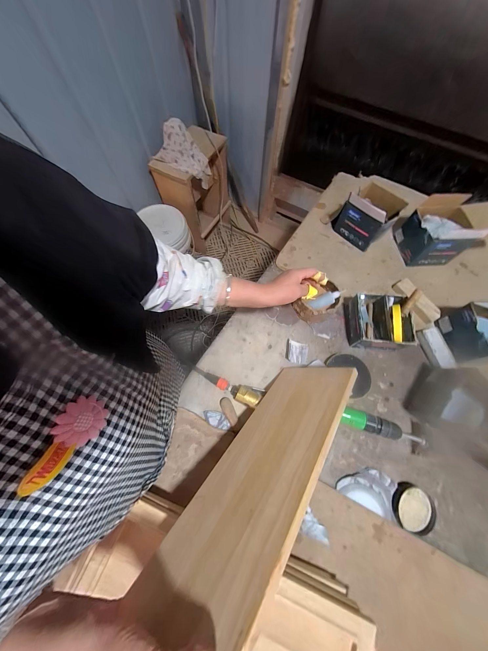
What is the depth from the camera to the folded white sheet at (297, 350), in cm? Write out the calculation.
Edge pixels: (296, 341), (296, 365)
Physical size across the view ≈ 6.3 cm
Apparent size = 365 − 341 = 24 px
Focal length ≈ 220 px
Distance = focal length × physical size ÷ apparent size = 220 × 6.3 ÷ 24 = 57.8 cm
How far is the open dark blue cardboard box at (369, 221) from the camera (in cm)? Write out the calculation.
Edge pixels: (387, 190), (347, 242)
Physical size across the view ≈ 21.1 cm
Apparent size = √((387 − 347)² + (242 − 190)²) = 66 px
Distance = focal length × physical size ÷ apparent size = 220 × 21.1 ÷ 66 = 70.3 cm
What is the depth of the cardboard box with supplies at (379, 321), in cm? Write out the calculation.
Edge pixels: (343, 321), (413, 321)
Physical size across the view ≈ 18.6 cm
Apparent size = 413 − 343 = 70 px
Distance = focal length × physical size ÷ apparent size = 220 × 18.6 ÷ 70 = 58.5 cm
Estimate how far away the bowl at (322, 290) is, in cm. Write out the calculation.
Edge pixels: (332, 282), (302, 320)
Physical size across the view ≈ 13.7 cm
Apparent size = √((332 − 302)² + (320 − 282)²) = 48 px
Distance = focal length × physical size ÷ apparent size = 220 × 13.7 ÷ 48 = 62.8 cm
